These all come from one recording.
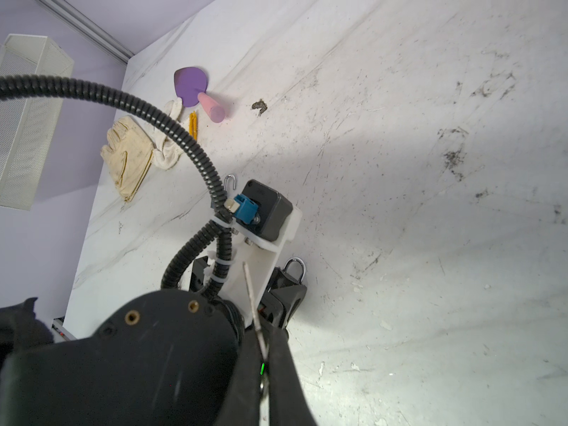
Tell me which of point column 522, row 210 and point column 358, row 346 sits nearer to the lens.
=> Point column 522, row 210 is nearer the lens.
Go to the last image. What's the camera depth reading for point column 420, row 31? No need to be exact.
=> Maybe 10 in.
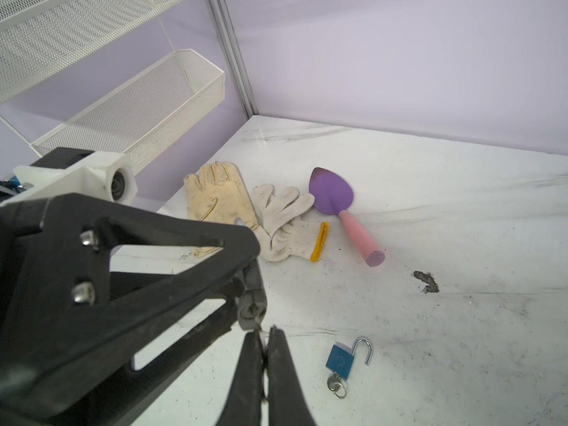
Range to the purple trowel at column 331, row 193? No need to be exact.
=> I'd say 17 in.
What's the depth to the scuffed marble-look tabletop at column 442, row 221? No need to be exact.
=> 15 in from the camera.
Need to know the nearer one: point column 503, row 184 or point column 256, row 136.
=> Point column 503, row 184 is closer.
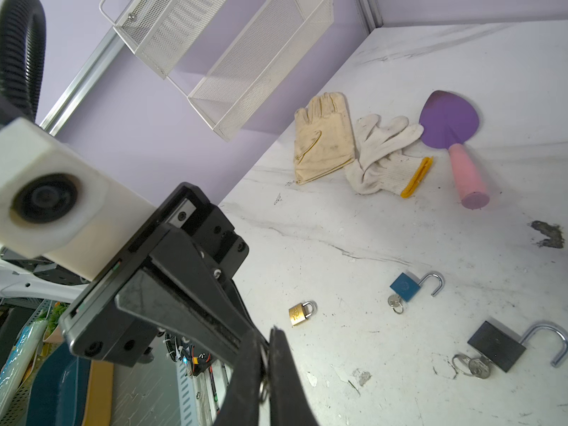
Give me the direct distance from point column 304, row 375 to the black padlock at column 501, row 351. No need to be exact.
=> They're about 9 in apart.
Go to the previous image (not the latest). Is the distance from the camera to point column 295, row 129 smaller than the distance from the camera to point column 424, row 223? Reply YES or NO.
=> NO.
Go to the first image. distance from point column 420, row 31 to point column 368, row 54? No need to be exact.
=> Around 2 in.
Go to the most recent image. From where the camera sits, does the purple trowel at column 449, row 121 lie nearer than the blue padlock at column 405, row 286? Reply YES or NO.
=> NO.
